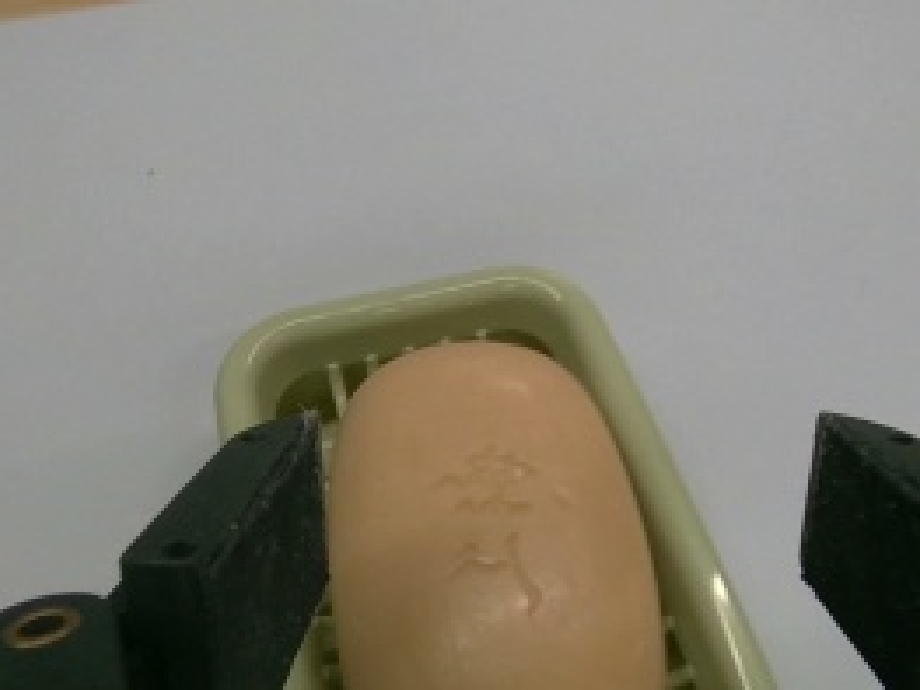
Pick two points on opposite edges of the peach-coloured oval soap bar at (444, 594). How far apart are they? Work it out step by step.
Real span ~ 5.5 cm
Edges: (333, 610), (649, 565)
Span in the image = sqrt((649 - 333)**2 + (610 - 565)**2) = 319 px
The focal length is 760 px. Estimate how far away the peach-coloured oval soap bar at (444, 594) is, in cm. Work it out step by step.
Depth = focal length * real span / span in the image = 760 * 5.5 / 319 = 13.1 cm
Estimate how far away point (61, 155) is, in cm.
22.9
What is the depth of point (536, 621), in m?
0.122
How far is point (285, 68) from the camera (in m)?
0.254
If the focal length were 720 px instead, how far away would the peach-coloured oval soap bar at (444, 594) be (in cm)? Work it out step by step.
Depth = focal length * real span / span in the image = 720 * 5.5 / 319 = 12.4 cm
